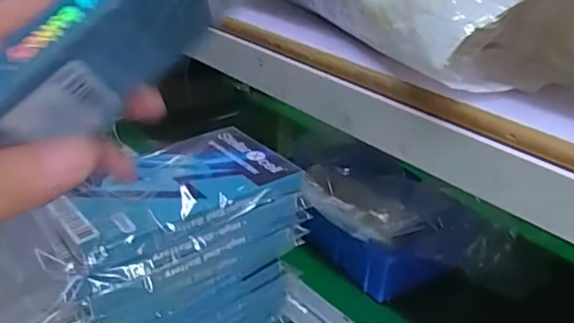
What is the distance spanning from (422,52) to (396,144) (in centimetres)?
7.8

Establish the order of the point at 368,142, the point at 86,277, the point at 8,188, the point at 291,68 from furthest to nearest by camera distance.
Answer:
1. the point at 291,68
2. the point at 368,142
3. the point at 86,277
4. the point at 8,188

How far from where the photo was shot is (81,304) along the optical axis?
25.2cm

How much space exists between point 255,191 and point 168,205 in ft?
0.16

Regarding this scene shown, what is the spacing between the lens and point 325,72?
1.369 ft

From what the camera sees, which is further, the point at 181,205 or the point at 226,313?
the point at 226,313

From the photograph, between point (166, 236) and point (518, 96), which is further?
point (518, 96)

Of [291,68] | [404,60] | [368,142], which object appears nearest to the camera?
[404,60]

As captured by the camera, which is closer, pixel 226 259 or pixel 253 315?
pixel 226 259

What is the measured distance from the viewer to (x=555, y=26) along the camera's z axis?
0.41 metres

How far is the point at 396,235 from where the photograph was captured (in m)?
0.46

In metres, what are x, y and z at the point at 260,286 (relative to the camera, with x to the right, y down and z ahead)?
(-0.018, 0.086, 0.367)

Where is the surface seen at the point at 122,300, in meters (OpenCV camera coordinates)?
(-0.083, 0.071, 0.270)

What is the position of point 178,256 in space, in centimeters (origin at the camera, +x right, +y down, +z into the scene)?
(-5.7, 5.0, 27.9)

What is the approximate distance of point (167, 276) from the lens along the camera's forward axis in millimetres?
283

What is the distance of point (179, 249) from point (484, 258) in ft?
0.87

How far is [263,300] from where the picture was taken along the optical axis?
37.7 cm

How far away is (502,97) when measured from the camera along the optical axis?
34.0 cm

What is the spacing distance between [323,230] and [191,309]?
0.676ft

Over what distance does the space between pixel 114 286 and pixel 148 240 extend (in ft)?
0.09

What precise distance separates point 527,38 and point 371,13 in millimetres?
122

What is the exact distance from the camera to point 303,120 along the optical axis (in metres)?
0.47

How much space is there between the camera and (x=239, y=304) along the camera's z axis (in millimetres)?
358
